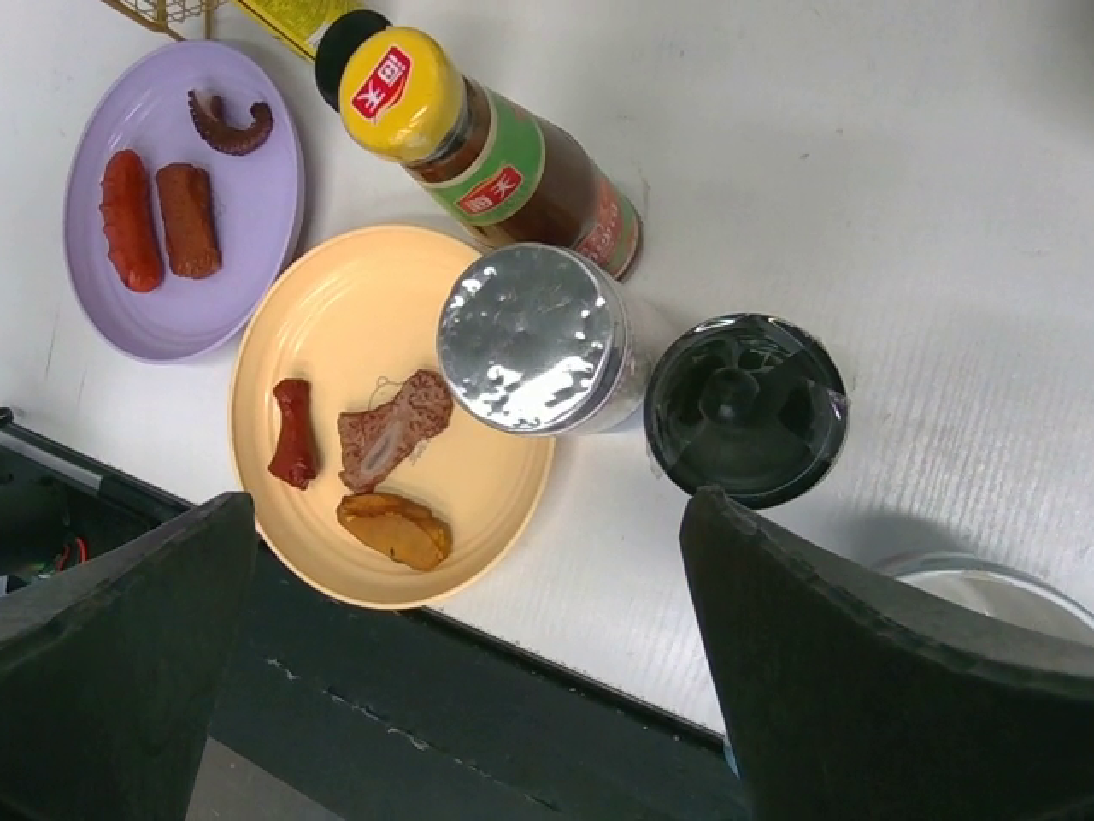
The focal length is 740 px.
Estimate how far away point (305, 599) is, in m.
0.440
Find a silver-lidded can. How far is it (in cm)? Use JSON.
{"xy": [551, 342], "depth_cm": 21.5}
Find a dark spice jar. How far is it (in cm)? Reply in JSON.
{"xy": [501, 166], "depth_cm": 22.4}
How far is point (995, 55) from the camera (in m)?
0.294
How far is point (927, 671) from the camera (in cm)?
7.0
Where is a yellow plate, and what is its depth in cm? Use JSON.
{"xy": [344, 320], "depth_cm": 42.0}
